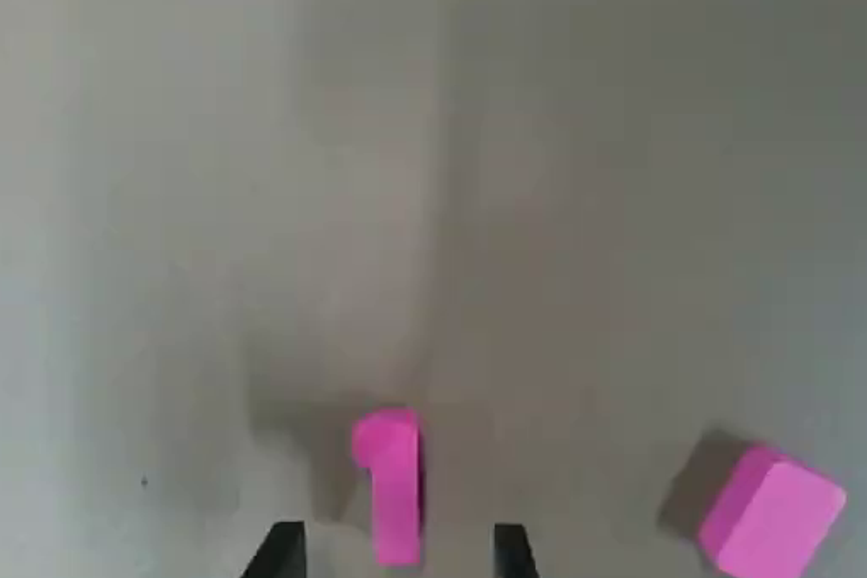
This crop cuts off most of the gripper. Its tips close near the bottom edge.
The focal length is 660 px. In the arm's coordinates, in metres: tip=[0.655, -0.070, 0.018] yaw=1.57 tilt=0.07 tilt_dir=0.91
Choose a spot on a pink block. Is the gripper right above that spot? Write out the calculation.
Pink block: pixel (770, 514)
Spot straight below the gripper: (402, 538)
Offset right in the picture ≈ 0.093 m
Offset up in the picture ≈ 0.004 m
Picture right, in the arm's axes = (cos(yaw), sin(yaw)) = (cos(1.57), sin(1.57)) = (0.001, 1.000)
Picture up, in the arm's axes = (-sin(yaw), cos(yaw)) = (-1.000, 0.001)
Move = offset right × picture right + offset up × picture up = 0.093 × (0.001, 1.000) + 0.004 × (-1.000, 0.001) = (-0.004, 0.093) m
Target = tip + move = (0.655, -0.070) + (-0.004, 0.093) = (0.651, 0.023) m
Distance to move = √((-0.004)² + 0.093²) = 0.093 m
Lined up (within 0.02 m)? 0.093 ≥ 0.02, so no
